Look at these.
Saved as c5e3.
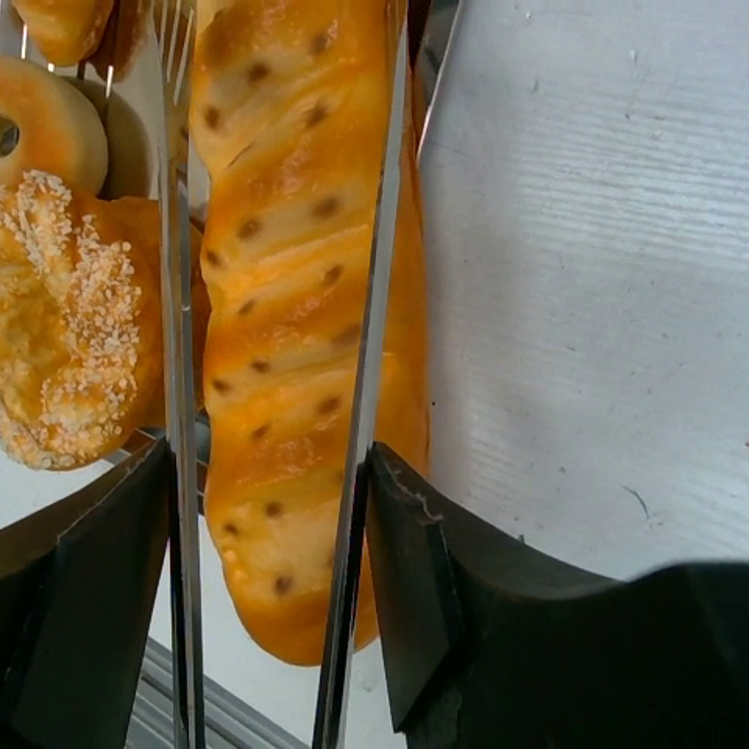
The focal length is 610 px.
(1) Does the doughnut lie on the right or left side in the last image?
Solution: Left
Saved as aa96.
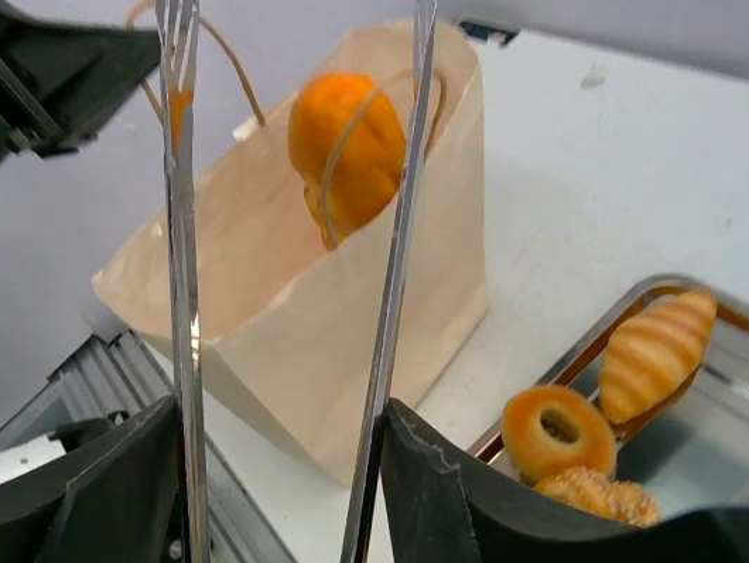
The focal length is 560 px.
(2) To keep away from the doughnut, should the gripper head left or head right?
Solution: Left
